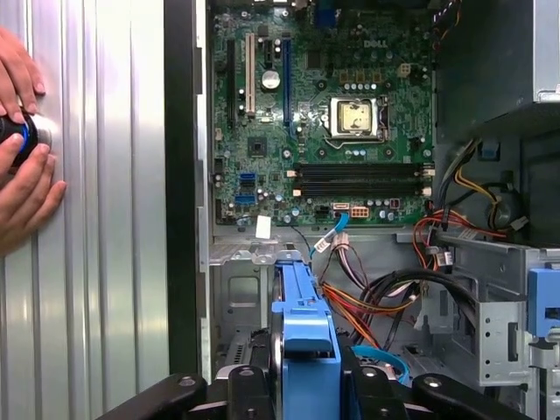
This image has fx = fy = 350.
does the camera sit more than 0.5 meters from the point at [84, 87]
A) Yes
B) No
B
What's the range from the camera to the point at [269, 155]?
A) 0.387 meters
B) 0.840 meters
A
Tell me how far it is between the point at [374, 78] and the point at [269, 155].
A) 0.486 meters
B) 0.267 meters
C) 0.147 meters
C
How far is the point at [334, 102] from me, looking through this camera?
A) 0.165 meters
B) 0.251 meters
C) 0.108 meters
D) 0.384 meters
D
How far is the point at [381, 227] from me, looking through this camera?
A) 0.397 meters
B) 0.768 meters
A
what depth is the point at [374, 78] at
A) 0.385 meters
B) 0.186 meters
A
